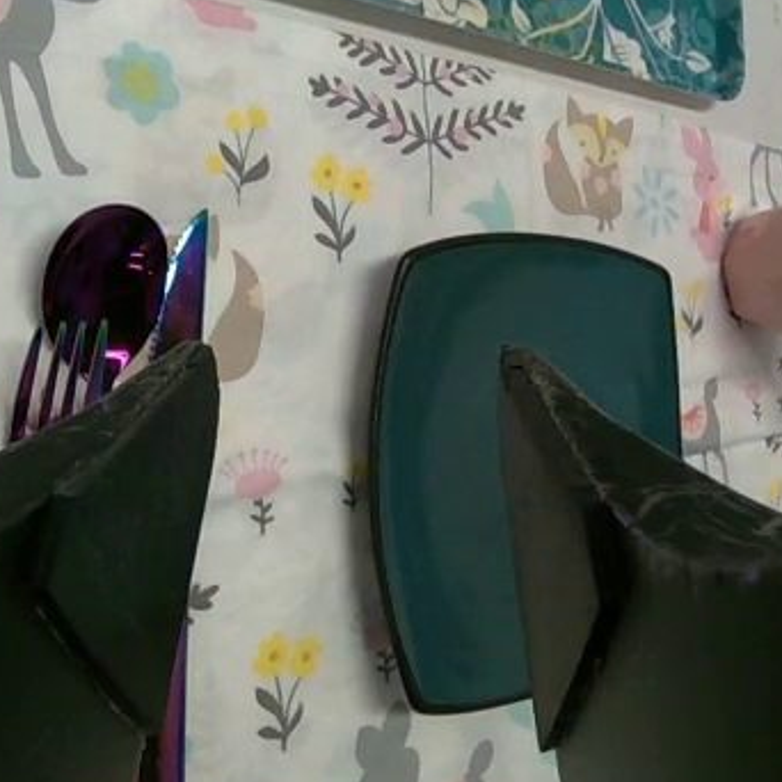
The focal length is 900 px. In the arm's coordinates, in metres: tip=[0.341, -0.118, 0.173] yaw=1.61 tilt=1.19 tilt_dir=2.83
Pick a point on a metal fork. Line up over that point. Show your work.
Metal fork: at (67, 346)
Where the gripper would land: (49, 388)
Gap right in the picture ≈ 0.002 m
Gap up in the picture ≈ 0.012 m
Picture right, in the arm's axes = (cos(yaw), sin(yaw)) = (cos(1.61), sin(1.61)) = (-0.039, 0.999)
Picture up, in the arm's axes = (-sin(yaw), cos(yaw)) = (-0.999, -0.039)
Move = gap right × picture right + gap up × picture up = 0.002 × (-0.039, 0.999) + 0.012 × (-0.999, -0.039) = (-0.012, 0.002) m
Goal = tip + move = (0.341, -0.118) + (-0.012, 0.002) = (0.329, -0.116) m
Length of the move = √((-0.012)² + 0.002²) = 0.012 m
Lined up before moving (within 0.02 m)? 0.012 < 0.02, so yes
